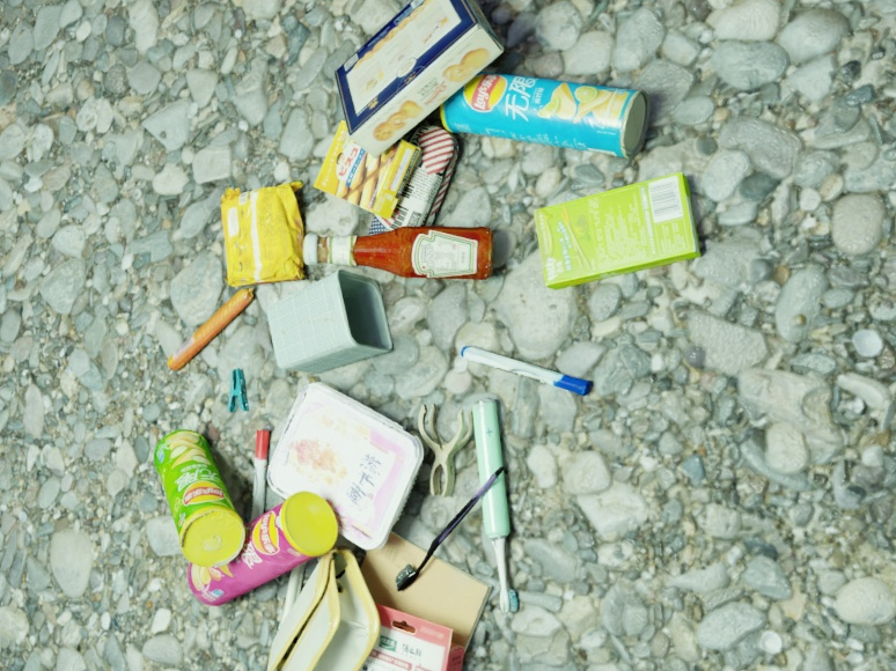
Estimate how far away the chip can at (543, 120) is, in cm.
112.2
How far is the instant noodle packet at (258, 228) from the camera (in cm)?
130.8
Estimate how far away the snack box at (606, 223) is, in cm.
108.5
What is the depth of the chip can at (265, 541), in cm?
119.5
